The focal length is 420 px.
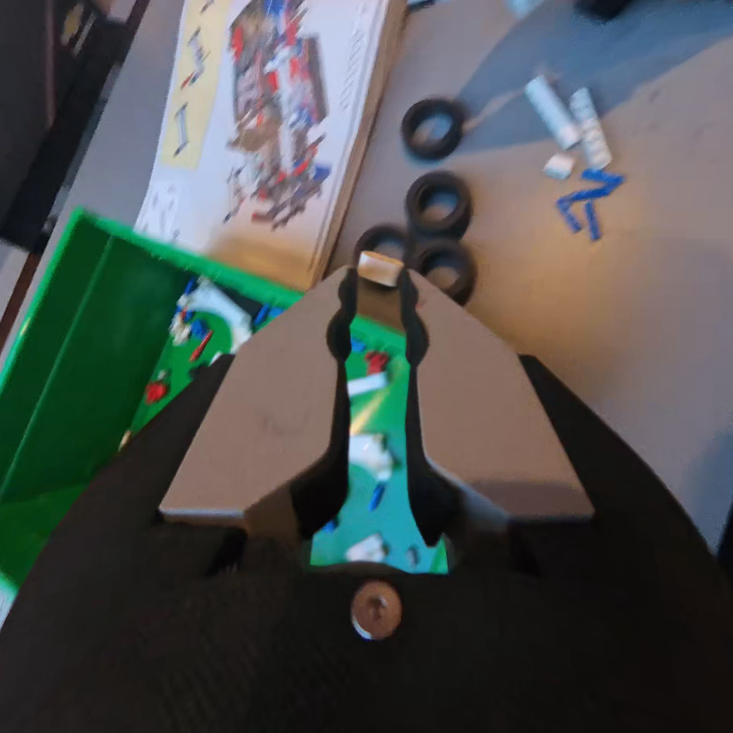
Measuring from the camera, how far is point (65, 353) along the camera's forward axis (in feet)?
0.967

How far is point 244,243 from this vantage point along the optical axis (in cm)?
32.5

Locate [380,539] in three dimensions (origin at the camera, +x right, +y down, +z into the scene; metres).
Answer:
(0.010, 0.108, 0.290)

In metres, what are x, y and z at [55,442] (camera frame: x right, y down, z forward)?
(-0.220, 0.050, 0.319)

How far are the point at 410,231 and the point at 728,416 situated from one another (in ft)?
0.708

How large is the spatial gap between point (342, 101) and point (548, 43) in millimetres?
148

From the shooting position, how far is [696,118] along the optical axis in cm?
23.2

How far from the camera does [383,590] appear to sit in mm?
56

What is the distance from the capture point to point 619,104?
24.7cm

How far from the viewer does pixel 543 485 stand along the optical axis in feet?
0.230

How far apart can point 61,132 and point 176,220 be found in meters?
0.209

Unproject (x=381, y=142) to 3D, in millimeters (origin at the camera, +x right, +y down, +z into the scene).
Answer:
(12, -172, 302)

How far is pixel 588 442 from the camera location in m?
0.076

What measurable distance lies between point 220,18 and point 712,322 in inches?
16.48

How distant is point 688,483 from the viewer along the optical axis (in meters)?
0.235

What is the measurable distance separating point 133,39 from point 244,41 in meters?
0.174

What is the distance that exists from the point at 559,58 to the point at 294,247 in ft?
0.741

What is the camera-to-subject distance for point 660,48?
23.9cm
